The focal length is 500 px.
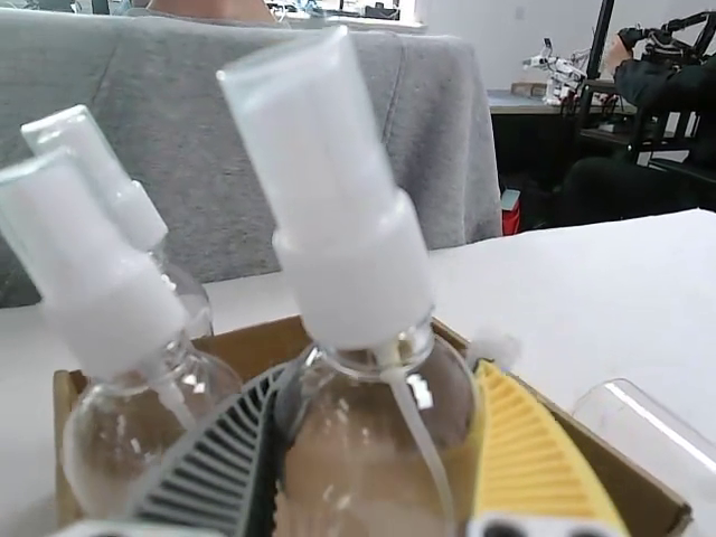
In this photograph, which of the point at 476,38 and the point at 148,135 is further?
the point at 476,38

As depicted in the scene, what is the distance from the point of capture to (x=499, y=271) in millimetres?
467

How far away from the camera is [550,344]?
1.157ft

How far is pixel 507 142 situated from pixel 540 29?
1.38 m

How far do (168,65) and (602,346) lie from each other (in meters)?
0.36

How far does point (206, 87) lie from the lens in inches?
14.98

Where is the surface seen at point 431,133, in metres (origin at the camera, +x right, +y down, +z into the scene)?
(0.067, -0.131, 0.487)

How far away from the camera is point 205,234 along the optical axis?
16.67 inches

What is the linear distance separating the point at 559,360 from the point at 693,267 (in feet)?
0.77

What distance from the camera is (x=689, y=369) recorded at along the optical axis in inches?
12.87

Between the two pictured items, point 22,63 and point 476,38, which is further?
point 476,38

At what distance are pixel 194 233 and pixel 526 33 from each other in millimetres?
3037

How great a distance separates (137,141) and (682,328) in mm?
427

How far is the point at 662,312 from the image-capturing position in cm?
39.5

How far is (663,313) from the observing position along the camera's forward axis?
1.290 feet

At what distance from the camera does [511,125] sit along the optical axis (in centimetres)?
194.4

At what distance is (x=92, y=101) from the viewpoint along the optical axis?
355mm

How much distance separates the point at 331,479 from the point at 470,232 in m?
0.49

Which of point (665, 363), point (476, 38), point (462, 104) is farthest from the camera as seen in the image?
point (476, 38)

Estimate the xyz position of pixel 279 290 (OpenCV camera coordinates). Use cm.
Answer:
(-7.1, 1.8, 43.6)

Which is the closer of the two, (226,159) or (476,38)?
(226,159)

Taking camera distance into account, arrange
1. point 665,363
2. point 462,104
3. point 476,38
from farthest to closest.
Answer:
point 476,38
point 462,104
point 665,363

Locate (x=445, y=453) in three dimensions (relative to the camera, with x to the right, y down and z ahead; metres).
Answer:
(0.015, 0.034, 0.092)
